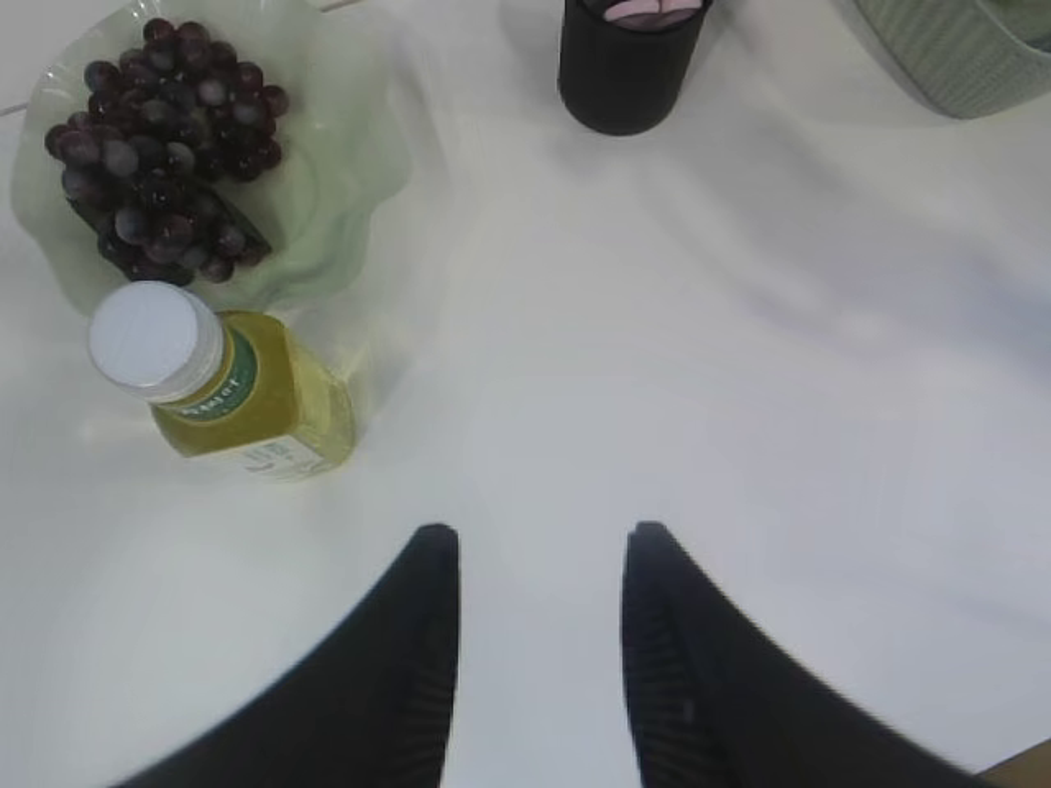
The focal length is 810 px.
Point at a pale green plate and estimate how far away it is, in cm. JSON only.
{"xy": [312, 206], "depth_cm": 50.5}
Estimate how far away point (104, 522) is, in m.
0.461
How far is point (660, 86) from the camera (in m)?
0.472
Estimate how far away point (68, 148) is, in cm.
40.4
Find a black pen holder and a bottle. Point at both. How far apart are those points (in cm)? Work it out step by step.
Black pen holder: pixel (621, 74), depth ~ 45.3 cm
Bottle: pixel (235, 393), depth ~ 31.9 cm
Gap across the image ~ 24.1 cm
Depth gap = 45.3 - 31.9 = 13.4 cm
Straight-line distance = sqrt(gap across the image**2 + depth gap**2) = sqrt(24.1**2 + 13.4**2) = 27.6 cm
